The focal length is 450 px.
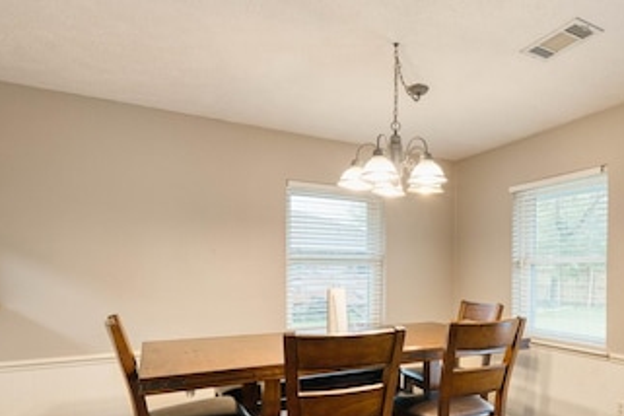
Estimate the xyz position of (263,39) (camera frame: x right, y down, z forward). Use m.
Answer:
(-0.18, -0.77, 2.41)

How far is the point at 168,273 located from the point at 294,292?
888 millimetres

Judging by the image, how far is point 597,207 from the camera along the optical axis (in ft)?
9.14

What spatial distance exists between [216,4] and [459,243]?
2869 millimetres

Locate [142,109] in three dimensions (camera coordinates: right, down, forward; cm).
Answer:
(-103, -60, 348)

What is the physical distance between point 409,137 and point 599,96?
1503 millimetres

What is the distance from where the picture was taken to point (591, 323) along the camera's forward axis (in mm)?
2715

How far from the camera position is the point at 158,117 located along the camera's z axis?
3502 millimetres

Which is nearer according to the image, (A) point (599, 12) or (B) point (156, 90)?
(A) point (599, 12)

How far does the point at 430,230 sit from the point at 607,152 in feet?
5.65

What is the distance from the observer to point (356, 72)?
265cm

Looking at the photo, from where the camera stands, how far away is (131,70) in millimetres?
2942

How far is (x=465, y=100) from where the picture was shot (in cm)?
288

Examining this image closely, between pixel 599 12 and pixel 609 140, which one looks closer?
pixel 599 12

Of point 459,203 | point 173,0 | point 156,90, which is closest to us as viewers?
point 173,0

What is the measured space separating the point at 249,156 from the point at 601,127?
2.51 m

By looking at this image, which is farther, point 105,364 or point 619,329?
point 105,364

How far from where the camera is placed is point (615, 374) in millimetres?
2408

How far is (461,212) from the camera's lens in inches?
162

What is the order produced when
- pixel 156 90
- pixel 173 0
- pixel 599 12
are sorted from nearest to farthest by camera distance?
pixel 599 12, pixel 173 0, pixel 156 90

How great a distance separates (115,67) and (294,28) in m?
1.15

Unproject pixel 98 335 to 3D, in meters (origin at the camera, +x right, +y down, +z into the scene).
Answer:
(-1.29, 0.85, 3.19)

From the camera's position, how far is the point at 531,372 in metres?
3.08
